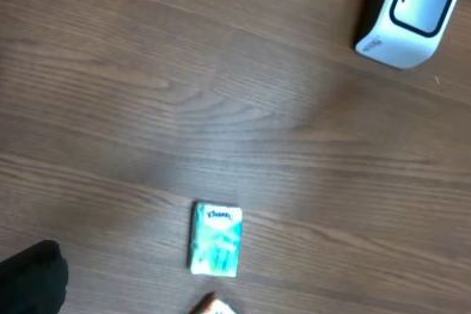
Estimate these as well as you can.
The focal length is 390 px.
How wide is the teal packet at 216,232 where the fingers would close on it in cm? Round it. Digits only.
5
